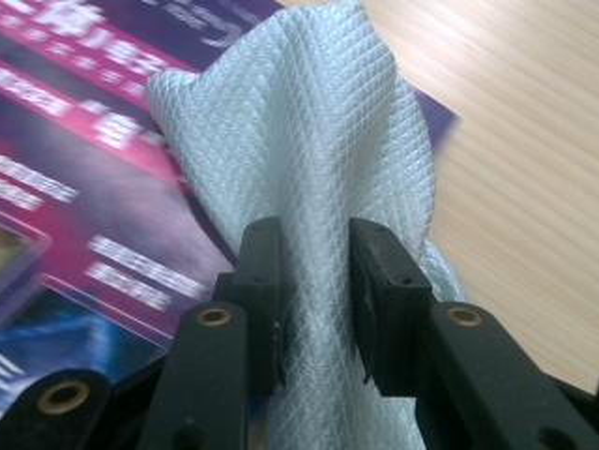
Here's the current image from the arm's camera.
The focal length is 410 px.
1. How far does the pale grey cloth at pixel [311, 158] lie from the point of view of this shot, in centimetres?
~9 cm.
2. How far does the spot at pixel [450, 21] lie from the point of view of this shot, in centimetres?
~18 cm.
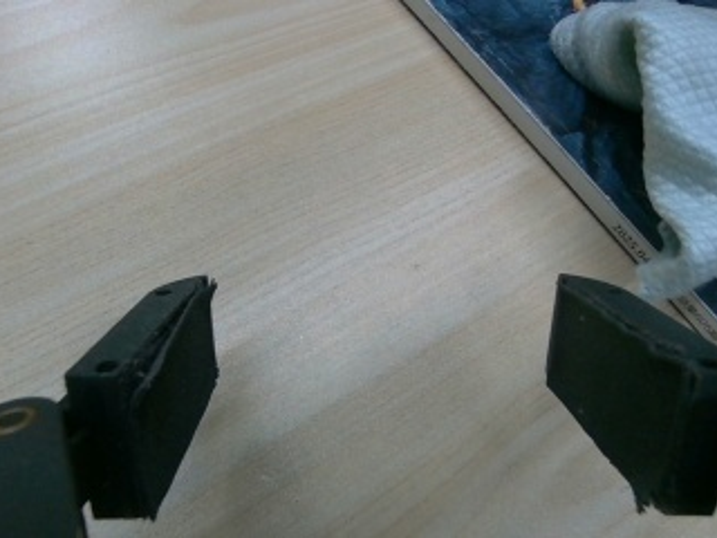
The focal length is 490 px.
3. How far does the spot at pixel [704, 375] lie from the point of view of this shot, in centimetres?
~6 cm.
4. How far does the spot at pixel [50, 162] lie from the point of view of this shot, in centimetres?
~13 cm.
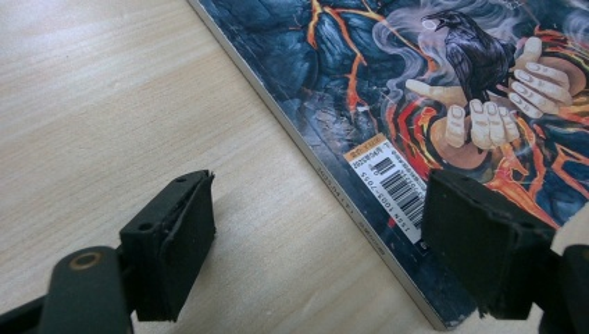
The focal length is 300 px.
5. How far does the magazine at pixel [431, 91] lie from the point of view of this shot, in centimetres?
~13 cm.
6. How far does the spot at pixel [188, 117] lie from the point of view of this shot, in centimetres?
~12 cm.
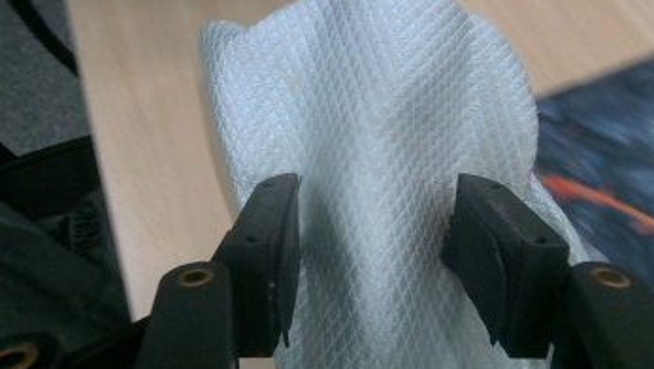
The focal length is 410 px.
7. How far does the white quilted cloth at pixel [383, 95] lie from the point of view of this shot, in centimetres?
~9 cm.
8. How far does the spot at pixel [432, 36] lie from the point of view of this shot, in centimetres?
~9 cm.
